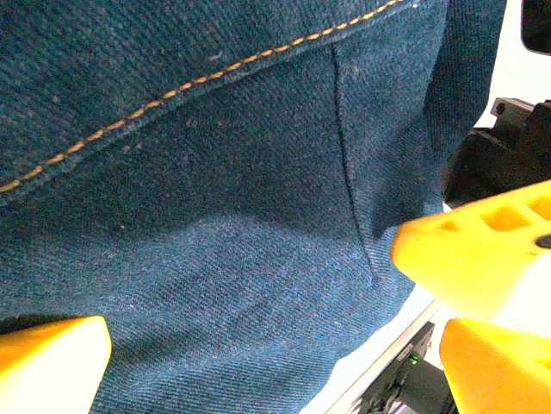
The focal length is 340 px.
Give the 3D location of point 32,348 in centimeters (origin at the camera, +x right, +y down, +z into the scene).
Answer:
(-5.0, 2.9, 7.1)

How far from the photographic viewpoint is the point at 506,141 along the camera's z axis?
168 mm

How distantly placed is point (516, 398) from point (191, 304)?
81 millimetres

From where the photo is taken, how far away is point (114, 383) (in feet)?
0.321

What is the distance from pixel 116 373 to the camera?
0.320ft

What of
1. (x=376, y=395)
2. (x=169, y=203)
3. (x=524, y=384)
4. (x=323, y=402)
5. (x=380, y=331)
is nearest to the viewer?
(x=524, y=384)

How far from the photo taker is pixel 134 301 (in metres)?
0.094

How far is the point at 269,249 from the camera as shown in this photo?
11.2 centimetres

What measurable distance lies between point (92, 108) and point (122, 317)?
57 millimetres

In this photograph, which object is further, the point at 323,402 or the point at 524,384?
the point at 323,402

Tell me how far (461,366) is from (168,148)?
0.090 metres

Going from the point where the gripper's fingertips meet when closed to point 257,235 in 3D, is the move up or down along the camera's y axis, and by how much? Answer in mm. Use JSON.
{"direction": "up", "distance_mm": 26}

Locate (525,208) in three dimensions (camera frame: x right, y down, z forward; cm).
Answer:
(7.4, 0.0, 9.6)

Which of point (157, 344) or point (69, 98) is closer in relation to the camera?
point (69, 98)

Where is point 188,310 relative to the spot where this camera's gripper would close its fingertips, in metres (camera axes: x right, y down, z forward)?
(-0.025, -0.004, 0.009)

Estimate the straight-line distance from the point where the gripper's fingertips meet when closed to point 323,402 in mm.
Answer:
240

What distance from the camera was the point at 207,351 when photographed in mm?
109

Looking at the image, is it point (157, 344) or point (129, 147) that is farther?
point (157, 344)

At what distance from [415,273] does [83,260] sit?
0.094m

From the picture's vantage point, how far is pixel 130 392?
101 millimetres

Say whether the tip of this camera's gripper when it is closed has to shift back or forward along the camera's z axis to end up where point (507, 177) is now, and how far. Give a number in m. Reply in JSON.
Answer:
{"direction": "forward", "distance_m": 0.064}

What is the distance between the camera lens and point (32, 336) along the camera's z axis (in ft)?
0.249

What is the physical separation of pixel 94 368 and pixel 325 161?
0.088m

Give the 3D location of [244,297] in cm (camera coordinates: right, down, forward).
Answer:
(-0.8, 2.8, 11.0)

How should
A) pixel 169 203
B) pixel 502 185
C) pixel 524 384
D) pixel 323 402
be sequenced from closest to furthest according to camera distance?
pixel 524 384, pixel 169 203, pixel 502 185, pixel 323 402

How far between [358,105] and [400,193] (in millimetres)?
49

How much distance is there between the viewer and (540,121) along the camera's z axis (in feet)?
0.453
